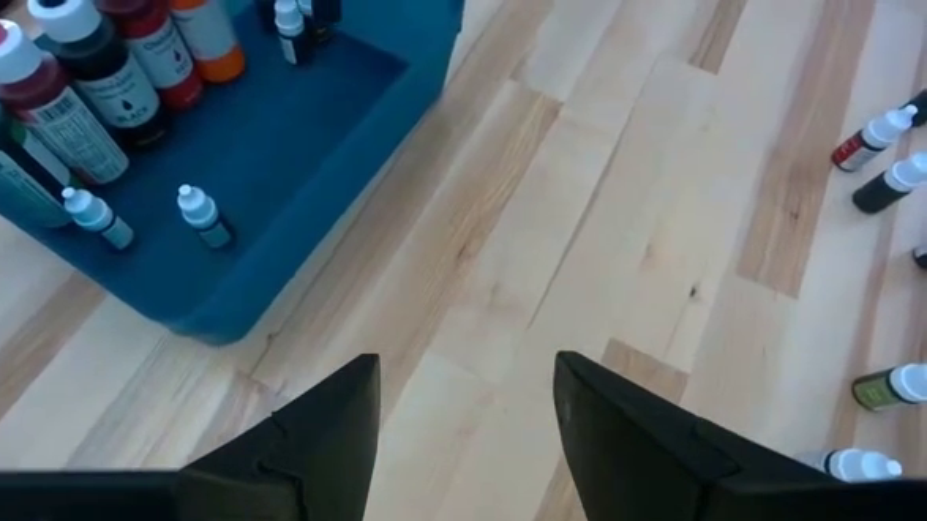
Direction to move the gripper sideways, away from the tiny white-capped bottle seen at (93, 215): right.
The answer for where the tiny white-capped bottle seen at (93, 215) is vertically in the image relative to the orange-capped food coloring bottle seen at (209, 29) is down.
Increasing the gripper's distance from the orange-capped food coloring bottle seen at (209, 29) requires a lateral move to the right.
